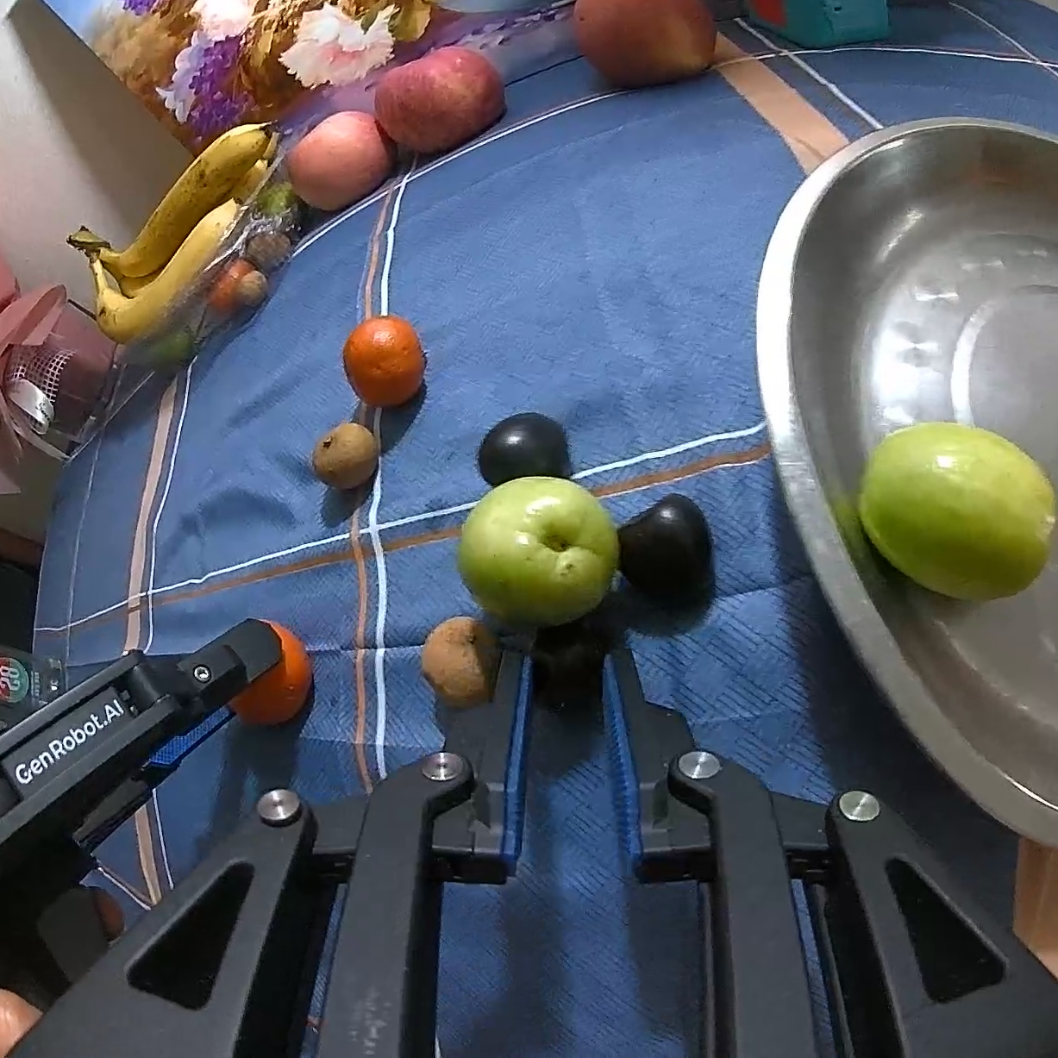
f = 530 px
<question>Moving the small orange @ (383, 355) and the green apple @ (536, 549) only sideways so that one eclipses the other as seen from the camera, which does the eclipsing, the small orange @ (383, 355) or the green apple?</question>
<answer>the green apple</answer>
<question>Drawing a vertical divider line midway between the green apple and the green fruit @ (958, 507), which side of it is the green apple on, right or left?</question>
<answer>left</answer>
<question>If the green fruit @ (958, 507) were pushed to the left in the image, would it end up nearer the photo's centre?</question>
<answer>yes</answer>
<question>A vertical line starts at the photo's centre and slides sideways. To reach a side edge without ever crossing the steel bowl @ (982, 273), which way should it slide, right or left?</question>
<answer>left</answer>
